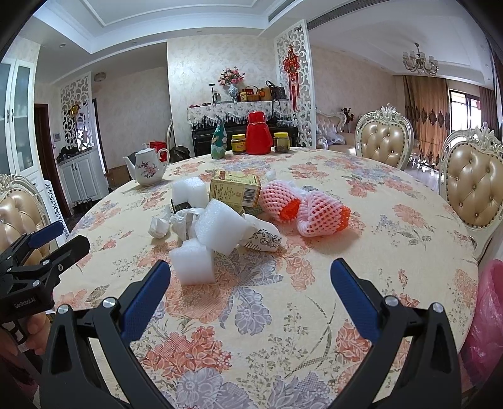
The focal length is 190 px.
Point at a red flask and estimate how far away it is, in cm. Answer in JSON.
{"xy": [258, 135], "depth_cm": 98.0}
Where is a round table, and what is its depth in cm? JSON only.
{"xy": [393, 252], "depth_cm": 26.6}
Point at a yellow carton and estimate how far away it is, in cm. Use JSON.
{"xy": [236, 189], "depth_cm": 37.3}
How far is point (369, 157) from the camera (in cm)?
124.8
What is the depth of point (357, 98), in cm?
333.3
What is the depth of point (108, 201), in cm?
59.6
